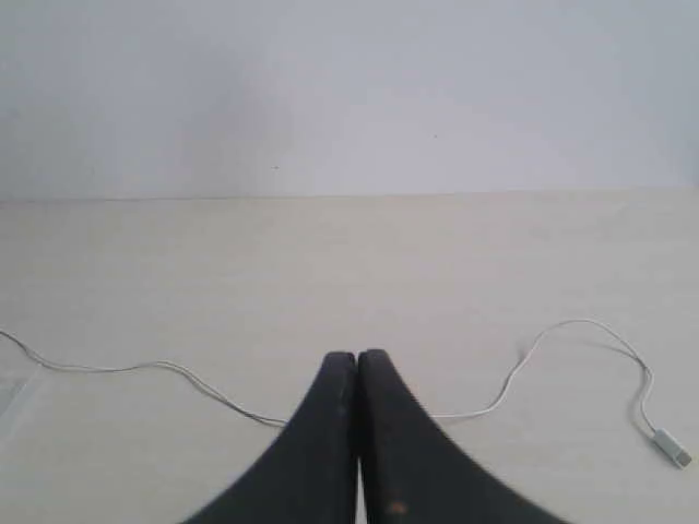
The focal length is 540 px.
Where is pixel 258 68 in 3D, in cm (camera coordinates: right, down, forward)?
(-10.6, -20.4, 63.9)

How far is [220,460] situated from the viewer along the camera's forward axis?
35.3 centimetres

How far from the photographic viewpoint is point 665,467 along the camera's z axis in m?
0.337

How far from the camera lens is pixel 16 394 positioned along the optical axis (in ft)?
1.348

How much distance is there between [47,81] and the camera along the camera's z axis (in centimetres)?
66.6

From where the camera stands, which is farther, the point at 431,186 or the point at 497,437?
the point at 431,186

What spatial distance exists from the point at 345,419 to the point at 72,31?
0.687m

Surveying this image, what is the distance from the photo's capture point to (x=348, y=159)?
0.693 meters

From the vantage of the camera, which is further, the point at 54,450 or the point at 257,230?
the point at 257,230

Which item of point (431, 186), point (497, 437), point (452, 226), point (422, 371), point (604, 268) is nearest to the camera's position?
point (497, 437)

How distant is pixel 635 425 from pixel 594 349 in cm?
7.7

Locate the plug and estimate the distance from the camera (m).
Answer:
(673, 448), 0.346 m

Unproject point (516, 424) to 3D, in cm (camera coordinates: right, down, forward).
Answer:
(11.5, 12.5, 36.9)

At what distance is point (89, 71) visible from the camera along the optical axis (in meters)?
0.655

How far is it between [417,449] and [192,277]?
19.92 inches

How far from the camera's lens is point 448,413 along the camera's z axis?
380 millimetres

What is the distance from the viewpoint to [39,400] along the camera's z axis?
406mm

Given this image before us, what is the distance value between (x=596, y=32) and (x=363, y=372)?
0.621 metres
